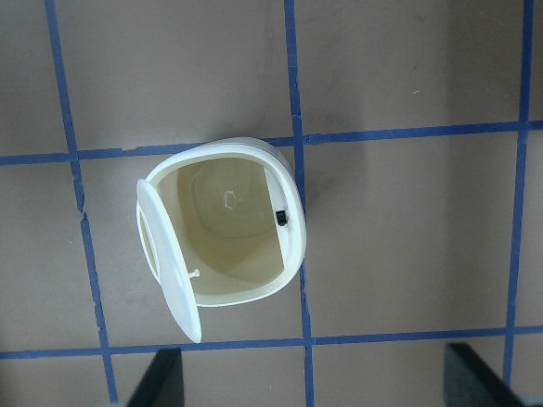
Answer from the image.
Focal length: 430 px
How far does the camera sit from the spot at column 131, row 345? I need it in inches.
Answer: Roughly 20.8 in.
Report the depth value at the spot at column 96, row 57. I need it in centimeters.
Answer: I'd say 44.4 cm.
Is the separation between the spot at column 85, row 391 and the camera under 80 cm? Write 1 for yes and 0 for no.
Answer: 1
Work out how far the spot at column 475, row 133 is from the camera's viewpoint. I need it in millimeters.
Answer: It's about 446 mm away.
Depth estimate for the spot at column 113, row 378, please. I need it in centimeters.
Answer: The depth is 54.0 cm.
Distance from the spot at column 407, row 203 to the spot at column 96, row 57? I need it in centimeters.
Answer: That's roughly 36.4 cm.
